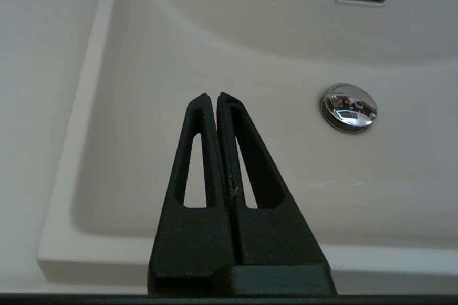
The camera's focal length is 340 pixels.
For a person standing where the camera is and facing the same way, which hand, left or right, is farther from the chrome drain plug?
left

After turning this image 90 degrees to the right, is the chrome drain plug in the bottom or top half?
bottom

